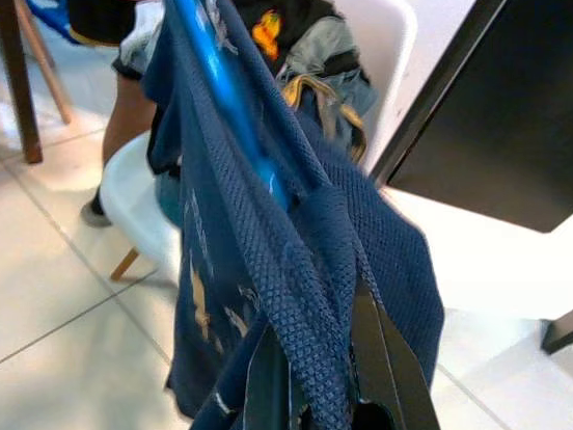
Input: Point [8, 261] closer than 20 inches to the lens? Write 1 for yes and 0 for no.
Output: 0
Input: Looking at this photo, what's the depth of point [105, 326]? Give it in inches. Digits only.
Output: 34.5
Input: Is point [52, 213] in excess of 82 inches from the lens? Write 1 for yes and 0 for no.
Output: 0
